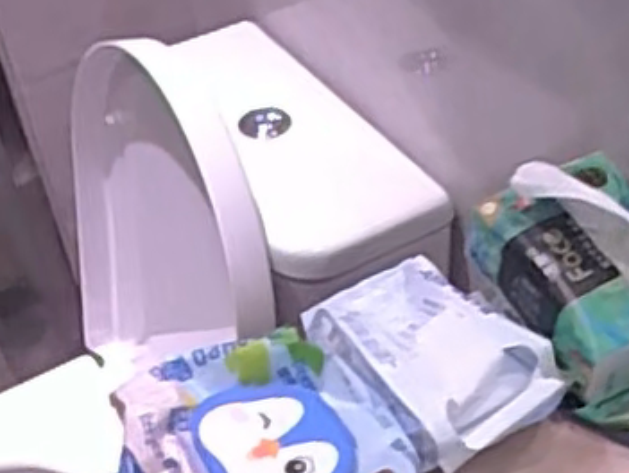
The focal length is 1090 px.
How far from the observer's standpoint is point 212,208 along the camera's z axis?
1.17 m

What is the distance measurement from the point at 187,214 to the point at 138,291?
0.16m

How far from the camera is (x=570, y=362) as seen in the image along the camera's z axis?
1.960ft

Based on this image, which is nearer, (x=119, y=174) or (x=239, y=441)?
(x=239, y=441)

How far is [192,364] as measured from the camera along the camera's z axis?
0.62 m

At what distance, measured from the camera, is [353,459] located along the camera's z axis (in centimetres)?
55.7

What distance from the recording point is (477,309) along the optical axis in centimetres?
62.4

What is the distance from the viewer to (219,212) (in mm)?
1167

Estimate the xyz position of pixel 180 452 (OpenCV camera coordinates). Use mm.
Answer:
(-70, 114, 583)

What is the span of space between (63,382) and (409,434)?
0.84 m

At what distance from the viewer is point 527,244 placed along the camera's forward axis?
2.071 ft

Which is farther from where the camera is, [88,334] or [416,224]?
[88,334]

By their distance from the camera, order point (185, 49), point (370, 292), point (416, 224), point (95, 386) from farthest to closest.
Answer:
point (95, 386)
point (185, 49)
point (416, 224)
point (370, 292)

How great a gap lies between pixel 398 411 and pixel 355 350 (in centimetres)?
4.8

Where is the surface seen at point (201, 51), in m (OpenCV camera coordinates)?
(-0.119, -0.198, 1.198)

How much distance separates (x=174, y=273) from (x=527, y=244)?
710mm

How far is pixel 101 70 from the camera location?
1.10 m

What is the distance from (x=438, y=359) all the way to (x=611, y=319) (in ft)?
0.32

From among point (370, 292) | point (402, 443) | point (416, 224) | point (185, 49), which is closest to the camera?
point (402, 443)

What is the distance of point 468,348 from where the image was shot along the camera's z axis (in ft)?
1.94

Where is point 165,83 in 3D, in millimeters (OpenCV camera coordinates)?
(-142, -148, 1086)

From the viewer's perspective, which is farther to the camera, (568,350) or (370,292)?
(370,292)

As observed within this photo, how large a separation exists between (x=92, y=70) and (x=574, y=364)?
26.29 inches
